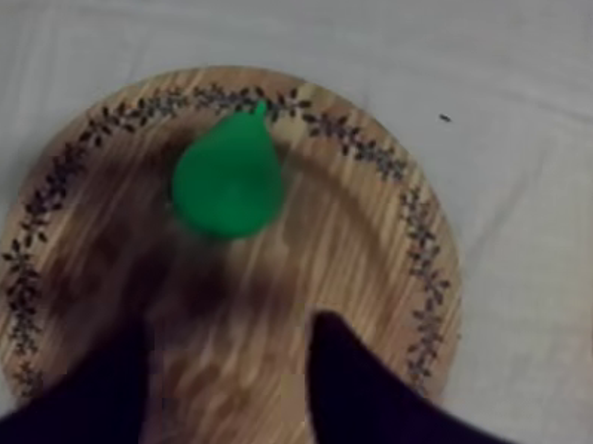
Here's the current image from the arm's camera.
How far does the camera sit from the point at (48, 77)?
[1] 367 mm [2] 628 mm
1
What's the distance to the wooden board at pixel (358, 265) from the camera position?
[1] 1686 mm [2] 176 mm [3] 374 mm [4] 795 mm
3
distance camera the point at (73, 259)
[1] 354 mm [2] 252 mm [3] 180 mm [4] 496 mm
1
Estimate the distance that separates the point at (73, 259) and the wooden board at pixel (358, 265).
[1] 334 mm [2] 185 mm [3] 103 mm
2
